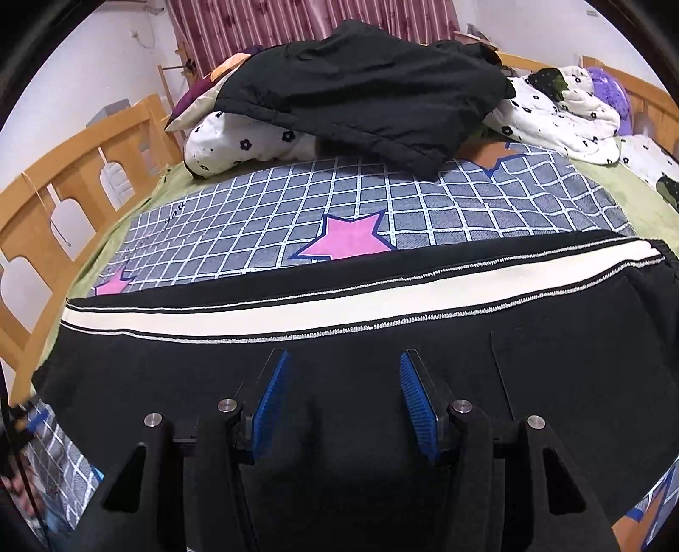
depth from camera for point [264, 418] About 7.8 centimetres.
Camera-to-point [216, 271] range? About 30.4 centimetres.
From the camera, how far is point [304, 108]? About 35.7 centimetres.
Depth comparison between point [448, 208] and point [447, 289]: which is farther? Point [448, 208].
what is distance between point [447, 289] and point [264, 418] About 17.1 centimetres.
What distance separates point [378, 503] from the camera? About 11.4 centimetres.
